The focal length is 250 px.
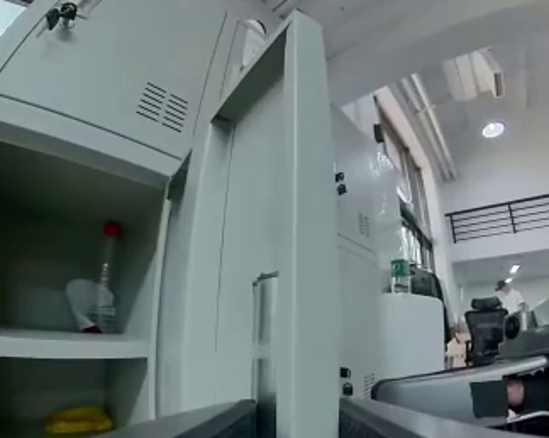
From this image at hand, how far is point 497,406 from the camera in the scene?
0.256ft

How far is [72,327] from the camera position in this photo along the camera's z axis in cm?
41.3

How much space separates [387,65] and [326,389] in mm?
1849

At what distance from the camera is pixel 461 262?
5.454 m

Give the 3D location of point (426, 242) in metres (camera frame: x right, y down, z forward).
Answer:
(3.158, 0.394, 4.851)

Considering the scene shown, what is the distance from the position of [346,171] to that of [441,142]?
6181 mm

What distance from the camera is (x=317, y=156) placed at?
0.354 ft

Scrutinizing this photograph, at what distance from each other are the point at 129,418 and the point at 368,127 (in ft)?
9.358

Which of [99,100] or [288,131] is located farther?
[99,100]

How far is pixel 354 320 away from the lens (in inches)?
21.98

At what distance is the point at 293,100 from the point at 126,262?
466 mm

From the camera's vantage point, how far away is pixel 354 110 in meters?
2.391

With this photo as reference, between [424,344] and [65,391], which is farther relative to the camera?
[424,344]

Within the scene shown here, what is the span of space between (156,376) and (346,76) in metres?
1.880

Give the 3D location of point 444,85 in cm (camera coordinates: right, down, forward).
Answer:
(323.4, -277.8, 435.1)

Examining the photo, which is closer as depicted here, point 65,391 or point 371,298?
point 65,391

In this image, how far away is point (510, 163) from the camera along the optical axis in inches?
195.10

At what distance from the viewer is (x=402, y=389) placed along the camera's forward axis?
0.371 feet

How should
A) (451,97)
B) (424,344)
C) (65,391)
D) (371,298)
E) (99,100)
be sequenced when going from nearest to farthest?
1. (99,100)
2. (65,391)
3. (371,298)
4. (424,344)
5. (451,97)

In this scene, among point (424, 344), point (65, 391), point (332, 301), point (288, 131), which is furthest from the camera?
point (424, 344)

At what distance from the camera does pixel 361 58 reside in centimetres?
154.8

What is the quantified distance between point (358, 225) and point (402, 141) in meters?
5.639

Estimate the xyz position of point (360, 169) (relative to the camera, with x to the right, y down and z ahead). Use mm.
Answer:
(271, -163, 808)
